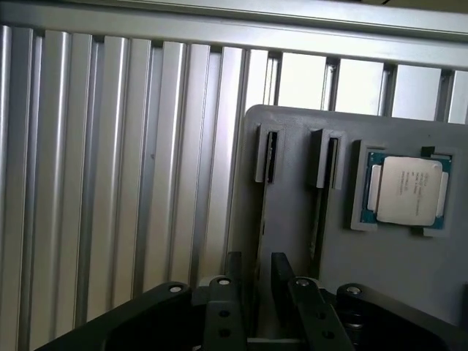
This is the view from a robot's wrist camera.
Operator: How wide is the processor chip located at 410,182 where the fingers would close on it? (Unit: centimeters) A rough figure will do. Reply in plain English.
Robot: Approximately 4 cm.
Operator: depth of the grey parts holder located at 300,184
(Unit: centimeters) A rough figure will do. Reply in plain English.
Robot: Depth: 19 cm.
